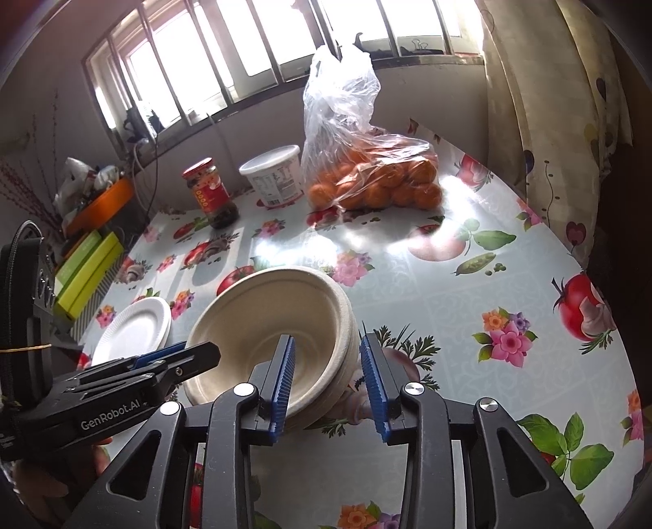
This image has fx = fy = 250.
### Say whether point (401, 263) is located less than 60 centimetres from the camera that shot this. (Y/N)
Y

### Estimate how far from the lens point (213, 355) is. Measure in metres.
Measured from the camera, point (213, 355) is 0.15 metres away.

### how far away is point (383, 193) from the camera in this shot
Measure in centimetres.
The distance between the lens and point (383, 193) is 32 centimetres.

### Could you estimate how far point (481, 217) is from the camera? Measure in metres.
Seen from the camera, point (481, 217) lies at a depth of 0.27 metres.

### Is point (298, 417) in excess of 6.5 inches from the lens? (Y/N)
N

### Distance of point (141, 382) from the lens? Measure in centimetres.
Relative to the camera, point (141, 382) sits at a depth of 8 centimetres.

